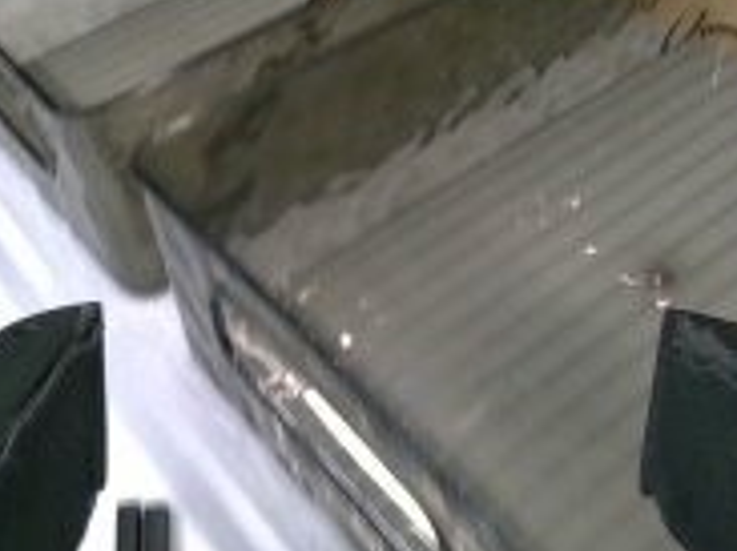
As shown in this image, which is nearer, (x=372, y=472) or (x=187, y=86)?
(x=372, y=472)

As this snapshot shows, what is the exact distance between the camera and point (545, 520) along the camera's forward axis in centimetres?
22.6

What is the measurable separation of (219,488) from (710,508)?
0.543 feet

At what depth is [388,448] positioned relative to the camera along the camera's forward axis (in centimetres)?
16.4

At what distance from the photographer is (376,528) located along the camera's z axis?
19.6cm

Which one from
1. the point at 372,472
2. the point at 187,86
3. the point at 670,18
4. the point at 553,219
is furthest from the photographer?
the point at 670,18

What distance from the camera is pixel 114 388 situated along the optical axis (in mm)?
256

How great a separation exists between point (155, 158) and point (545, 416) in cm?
12.7

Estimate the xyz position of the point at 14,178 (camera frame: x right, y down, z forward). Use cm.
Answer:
(-13.3, -3.6, 31.9)

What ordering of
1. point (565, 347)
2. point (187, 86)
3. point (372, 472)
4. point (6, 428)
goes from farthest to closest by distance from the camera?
point (565, 347) → point (187, 86) → point (372, 472) → point (6, 428)

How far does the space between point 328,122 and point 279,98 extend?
0.072 ft

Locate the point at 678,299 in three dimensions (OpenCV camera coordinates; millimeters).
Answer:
(93, 8, 274)

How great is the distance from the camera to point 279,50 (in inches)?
9.73

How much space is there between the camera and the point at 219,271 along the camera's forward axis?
0.191m

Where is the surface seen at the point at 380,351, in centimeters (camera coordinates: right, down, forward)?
(0.3, 2.3, 26.3)

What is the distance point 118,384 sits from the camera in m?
0.257

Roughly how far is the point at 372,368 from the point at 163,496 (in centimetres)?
7.1

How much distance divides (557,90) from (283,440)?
173 mm

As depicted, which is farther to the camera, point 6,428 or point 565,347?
point 565,347

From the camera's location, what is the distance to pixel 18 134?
28.6 centimetres

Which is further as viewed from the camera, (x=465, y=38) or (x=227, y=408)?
(x=465, y=38)

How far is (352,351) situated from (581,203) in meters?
0.097

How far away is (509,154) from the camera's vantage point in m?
0.319
